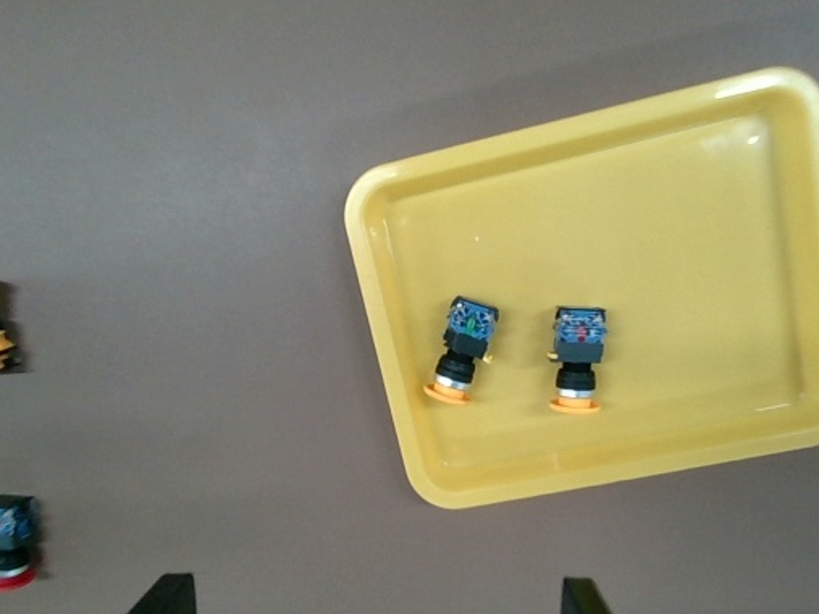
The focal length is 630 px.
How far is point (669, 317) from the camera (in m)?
0.470
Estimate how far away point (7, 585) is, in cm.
55.5
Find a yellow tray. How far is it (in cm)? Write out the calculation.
Location: (679, 210)
Endpoints: (575, 117), (660, 472)
Apparent span = sqrt((660 - 575)**2 + (472 - 117)**2) = 365 px
True span ~ 26.4 cm
Distance from the camera = focal length * true span / apparent span = 630 * 26.4 / 365 = 45.6 cm
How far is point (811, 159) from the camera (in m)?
0.412
